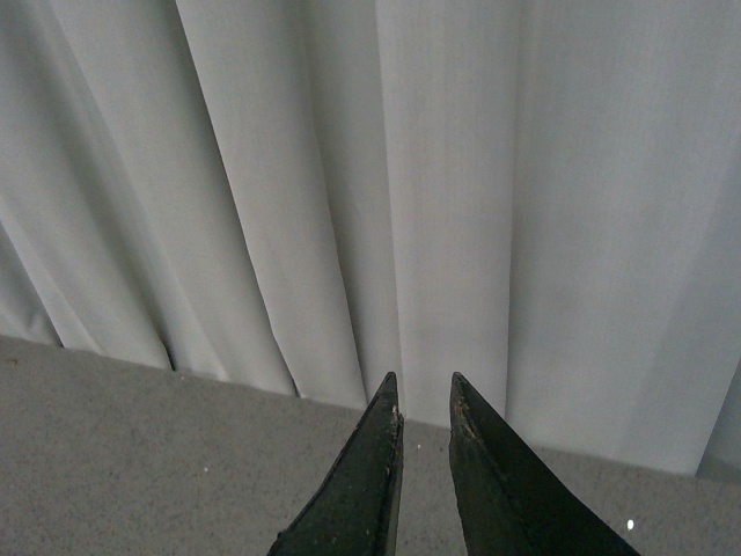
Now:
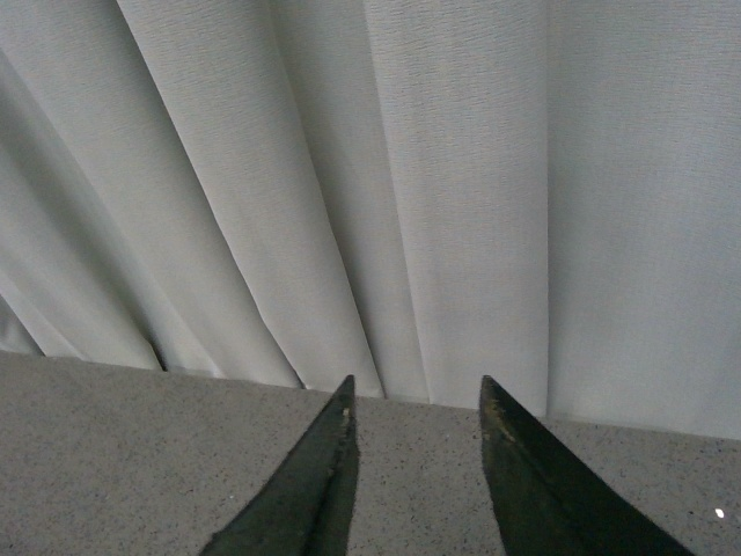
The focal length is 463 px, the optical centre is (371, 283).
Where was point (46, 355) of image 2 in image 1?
[66, 346]
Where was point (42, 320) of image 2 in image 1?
[71, 315]
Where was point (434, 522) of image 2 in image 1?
[401, 516]
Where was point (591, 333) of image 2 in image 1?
[541, 369]
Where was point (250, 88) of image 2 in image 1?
[290, 158]
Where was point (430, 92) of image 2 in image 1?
[425, 179]
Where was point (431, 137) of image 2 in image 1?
[423, 210]
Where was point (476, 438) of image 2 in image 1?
[442, 450]
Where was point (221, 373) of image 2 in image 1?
[226, 377]
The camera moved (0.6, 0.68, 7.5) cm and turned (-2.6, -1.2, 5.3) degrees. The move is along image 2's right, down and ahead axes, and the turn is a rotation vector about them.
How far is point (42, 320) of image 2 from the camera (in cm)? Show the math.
In image 1: (71, 315)
Lens distortion: small
Without the rotation = (71, 315) rotated by (2.6, 1.2, -5.3) degrees = (89, 320)
Disparity in x = 89 - 42 = 47 px
Pixels from centre = 89 - 371 = -282 px
Depth = (focal length * move right - pixels from centre * move ahead) / disparity = (463 * 0.6 - (-282) * 7.5) / 47 = (277.8 - (-2115)) / 47 = 2392.8 / 47 = 50.9 cm
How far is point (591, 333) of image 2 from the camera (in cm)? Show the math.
In image 1: (541, 369)
Lens distortion: small
Without the rotation = (541, 369) rotated by (2.6, 1.2, -5.3) degrees = (557, 332)
Disparity in x = 557 - 591 = -34 px
Pixels from centre = 557 - 371 = 186 px
Depth = (focal length * move right - pixels from centre * move ahead) / disparity = (463 * 0.6 - 186 * 7.5) / (-34) = (277.8 - 1395) / (-34) = -1117.2 / (-34) = 32.9 cm
